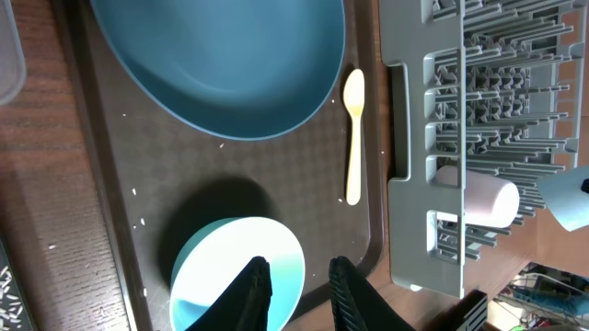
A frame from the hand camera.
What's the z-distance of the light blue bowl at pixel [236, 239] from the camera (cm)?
Roughly 27.2 cm
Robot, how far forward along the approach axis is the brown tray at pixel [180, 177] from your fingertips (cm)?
Roughly 15.1 cm
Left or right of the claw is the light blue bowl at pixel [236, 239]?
Left
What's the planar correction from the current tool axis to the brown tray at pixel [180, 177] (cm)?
Left by 9.7 cm; down by 4.8 cm
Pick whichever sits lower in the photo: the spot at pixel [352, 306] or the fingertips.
The spot at pixel [352, 306]
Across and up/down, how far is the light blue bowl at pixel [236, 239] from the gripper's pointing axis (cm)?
Left by 5.5 cm; down by 10.7 cm
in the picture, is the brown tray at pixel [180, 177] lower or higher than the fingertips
Higher
